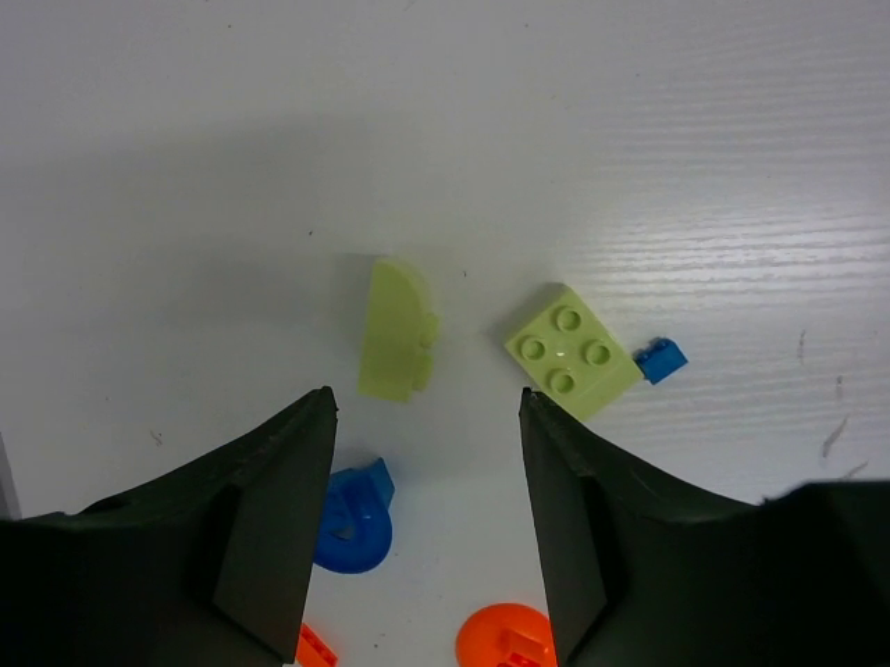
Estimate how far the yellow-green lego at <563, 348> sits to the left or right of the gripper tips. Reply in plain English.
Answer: The TCP must translate sideways to align with the yellow-green lego at <563, 348>, by 4.7 cm to the right.
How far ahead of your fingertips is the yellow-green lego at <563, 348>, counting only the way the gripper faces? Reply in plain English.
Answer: The approach-axis offset between the TCP and the yellow-green lego at <563, 348> is 3.8 cm.
